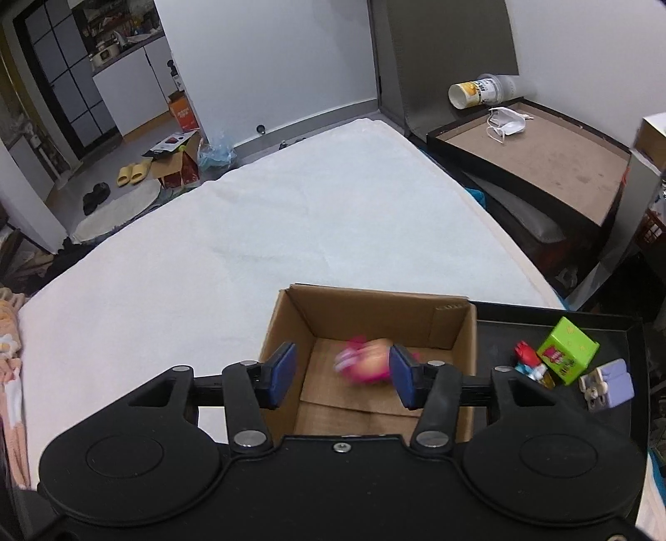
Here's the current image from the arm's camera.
At which pixel can you see the shallow brown tray, and how far away, in centimeters?
column 541, row 146, 50.4 cm
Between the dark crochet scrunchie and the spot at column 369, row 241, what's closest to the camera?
not in this picture
Can you see the face mask?
yes
At which pixel can you see a tipped cup, and how far away, in centimeters?
column 479, row 92, 55.1 cm
